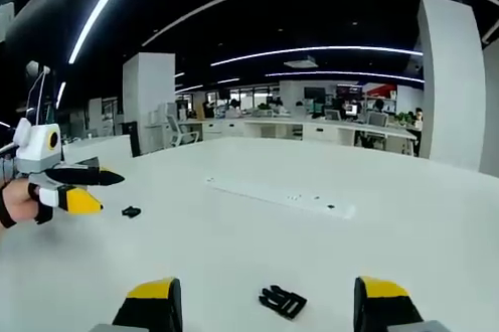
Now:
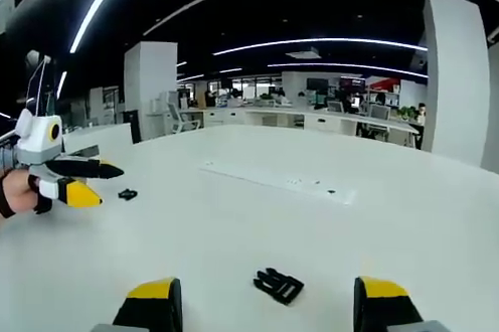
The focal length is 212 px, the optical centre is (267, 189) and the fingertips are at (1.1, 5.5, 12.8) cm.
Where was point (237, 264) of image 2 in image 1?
[241, 281]
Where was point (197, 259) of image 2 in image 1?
[199, 271]
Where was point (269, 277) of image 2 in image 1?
[274, 294]
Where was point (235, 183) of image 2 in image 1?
[236, 200]
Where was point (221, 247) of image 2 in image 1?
[225, 265]
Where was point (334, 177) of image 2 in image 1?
[333, 190]
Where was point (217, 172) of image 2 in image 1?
[219, 189]
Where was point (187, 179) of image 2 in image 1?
[188, 195]
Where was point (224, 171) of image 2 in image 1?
[226, 188]
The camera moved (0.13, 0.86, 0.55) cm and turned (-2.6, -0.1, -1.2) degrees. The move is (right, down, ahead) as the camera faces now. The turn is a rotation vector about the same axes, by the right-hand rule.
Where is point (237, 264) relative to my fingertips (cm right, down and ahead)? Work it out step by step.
Match in image 1: (241, 281)
Lens distortion: small
Without the rotation = (241, 281) rotated by (2.6, 0.1, 1.2) degrees = (240, 269)
Disparity in y = 269 - 264 = 5 px, too small to triangulate
Depth by eye ~ 15.8 cm
Right of the camera ~ -2.3 cm
Down from the camera ~ 5.8 cm
From the fingertips = (right, down, depth) - fingertips = (-2.3, 5.8, 15.8) - (1.1, 5.5, 12.8) = (-3.4, 0.3, 3.0) cm
If I closed now, would that point be between the fingertips? no
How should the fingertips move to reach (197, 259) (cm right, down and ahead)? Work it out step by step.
Match in image 1: (199, 271)
Lens distortion: small
Without the rotation = (199, 271) rotated by (2.6, 0.1, 1.2) degrees = (199, 259)
Disparity in x = 199 - 197 = 2 px, too small to triangulate
Depth by eye ~ 16.0 cm
Right of the camera ~ -5.7 cm
Down from the camera ~ 5.7 cm
From the fingertips = (right, down, depth) - fingertips = (-5.7, 5.7, 16.0) - (1.1, 5.5, 12.8) = (-6.8, 0.2, 3.2) cm
If I closed now, would that point be between the fingertips? no
